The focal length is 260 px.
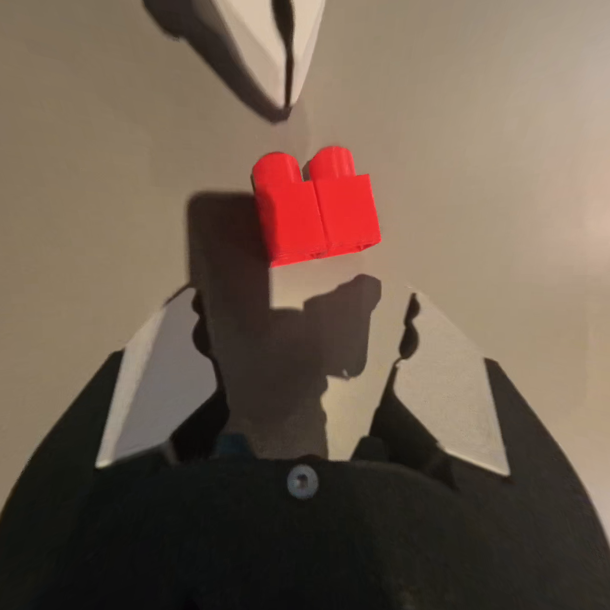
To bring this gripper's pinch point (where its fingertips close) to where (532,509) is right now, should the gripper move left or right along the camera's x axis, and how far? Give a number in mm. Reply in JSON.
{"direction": "right", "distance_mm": 44}

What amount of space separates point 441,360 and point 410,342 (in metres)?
0.014

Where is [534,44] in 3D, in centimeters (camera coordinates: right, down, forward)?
(17.2, -19.5, 19.2)

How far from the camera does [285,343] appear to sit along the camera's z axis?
16.7cm

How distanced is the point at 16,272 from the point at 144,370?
0.434 feet

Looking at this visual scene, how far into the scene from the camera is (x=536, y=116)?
19.4cm

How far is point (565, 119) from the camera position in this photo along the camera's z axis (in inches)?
7.80

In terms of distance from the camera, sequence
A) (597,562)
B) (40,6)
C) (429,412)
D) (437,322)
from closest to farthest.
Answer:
(597,562), (429,412), (437,322), (40,6)

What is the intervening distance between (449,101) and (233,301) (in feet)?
0.676

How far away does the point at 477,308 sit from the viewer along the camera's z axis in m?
0.190

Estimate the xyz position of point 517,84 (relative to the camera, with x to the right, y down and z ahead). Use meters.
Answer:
(0.158, -0.164, 0.190)

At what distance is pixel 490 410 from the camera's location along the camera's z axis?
0.067m

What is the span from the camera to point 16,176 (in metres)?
0.139

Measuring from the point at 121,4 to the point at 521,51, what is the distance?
26.9 centimetres

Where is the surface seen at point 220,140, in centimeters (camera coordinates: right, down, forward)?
(-5.1, -10.0, 15.6)

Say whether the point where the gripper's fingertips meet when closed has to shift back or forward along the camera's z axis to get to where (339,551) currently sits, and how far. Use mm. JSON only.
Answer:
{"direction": "back", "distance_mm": 103}

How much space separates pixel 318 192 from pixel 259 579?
0.464 feet

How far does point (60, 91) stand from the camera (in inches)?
5.56

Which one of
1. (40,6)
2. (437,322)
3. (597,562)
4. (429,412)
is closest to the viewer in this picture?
(597,562)

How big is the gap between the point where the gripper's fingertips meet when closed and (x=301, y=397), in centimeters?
7.6

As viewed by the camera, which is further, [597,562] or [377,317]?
[377,317]

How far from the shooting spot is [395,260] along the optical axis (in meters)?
0.178

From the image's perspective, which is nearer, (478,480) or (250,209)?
(478,480)

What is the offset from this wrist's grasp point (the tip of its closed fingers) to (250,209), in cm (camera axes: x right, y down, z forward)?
(-3.4, -5.1, 1.7)

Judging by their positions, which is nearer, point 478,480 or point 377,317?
point 478,480

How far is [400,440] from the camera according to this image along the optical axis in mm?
69

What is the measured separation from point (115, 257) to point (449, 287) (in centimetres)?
21.8
